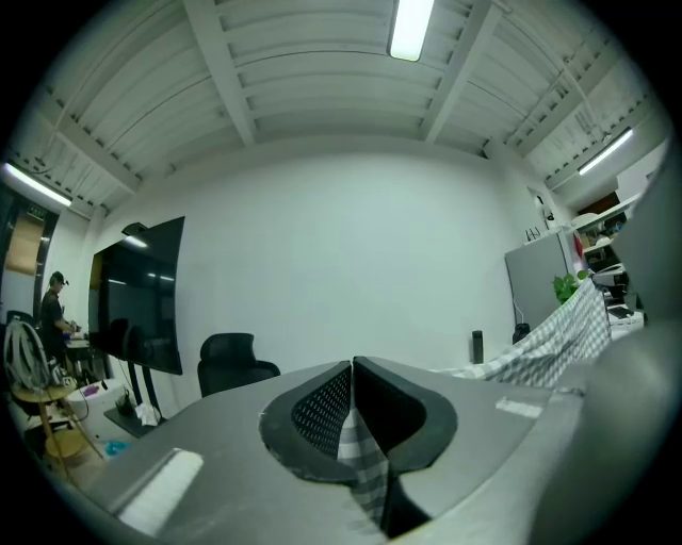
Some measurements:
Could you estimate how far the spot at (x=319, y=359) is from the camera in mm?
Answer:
806mm
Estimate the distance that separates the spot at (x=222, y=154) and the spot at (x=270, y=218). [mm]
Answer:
1032mm
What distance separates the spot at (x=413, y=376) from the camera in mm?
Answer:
70mm
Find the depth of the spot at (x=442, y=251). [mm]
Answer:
970mm
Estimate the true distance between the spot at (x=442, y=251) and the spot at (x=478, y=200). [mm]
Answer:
747mm
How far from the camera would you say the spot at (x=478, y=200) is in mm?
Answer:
1095mm
